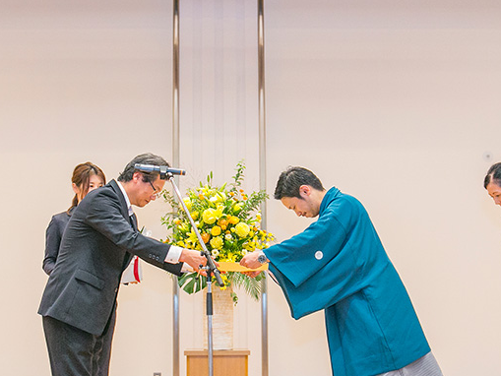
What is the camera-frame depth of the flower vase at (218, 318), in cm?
433.6
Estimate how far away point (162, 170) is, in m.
2.668
